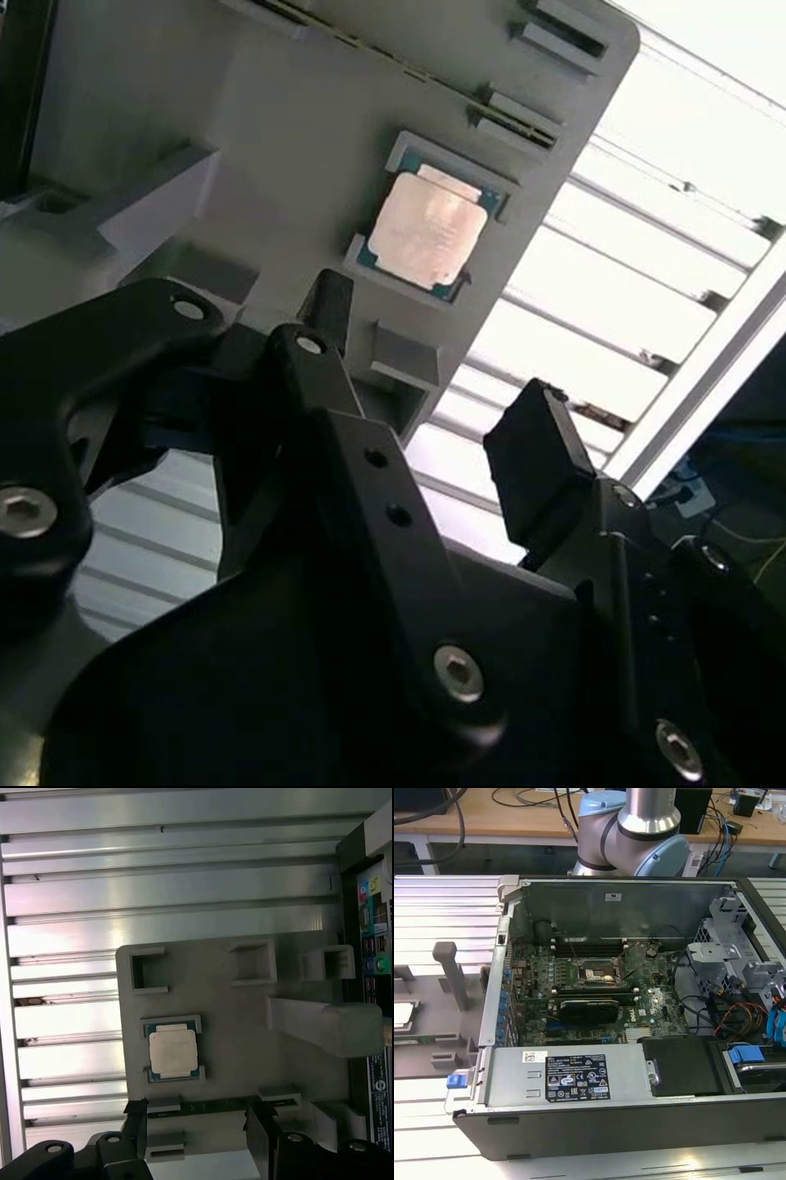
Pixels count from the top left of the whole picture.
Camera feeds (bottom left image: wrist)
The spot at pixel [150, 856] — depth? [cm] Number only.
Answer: 31.2
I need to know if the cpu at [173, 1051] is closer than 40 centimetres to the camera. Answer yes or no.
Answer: Yes.
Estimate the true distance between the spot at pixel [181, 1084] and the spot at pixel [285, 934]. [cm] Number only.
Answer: 17.5
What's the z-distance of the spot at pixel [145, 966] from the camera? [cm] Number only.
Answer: 30.6
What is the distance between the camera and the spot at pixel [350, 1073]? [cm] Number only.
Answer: 32.0
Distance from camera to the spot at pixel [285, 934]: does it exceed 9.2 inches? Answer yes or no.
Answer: Yes.
